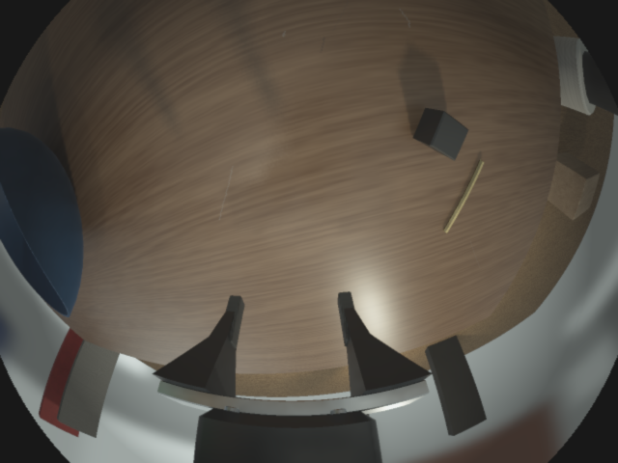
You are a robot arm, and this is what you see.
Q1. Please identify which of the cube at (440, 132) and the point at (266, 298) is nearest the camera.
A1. cube at (440, 132)

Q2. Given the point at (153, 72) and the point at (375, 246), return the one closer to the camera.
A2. point at (153, 72)

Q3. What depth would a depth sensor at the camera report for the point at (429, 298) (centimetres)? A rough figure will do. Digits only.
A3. 19

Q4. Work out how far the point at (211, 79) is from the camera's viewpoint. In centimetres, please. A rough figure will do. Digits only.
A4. 8

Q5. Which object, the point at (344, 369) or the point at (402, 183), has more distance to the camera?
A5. point at (344, 369)

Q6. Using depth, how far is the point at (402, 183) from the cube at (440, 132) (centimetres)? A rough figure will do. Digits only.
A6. 4

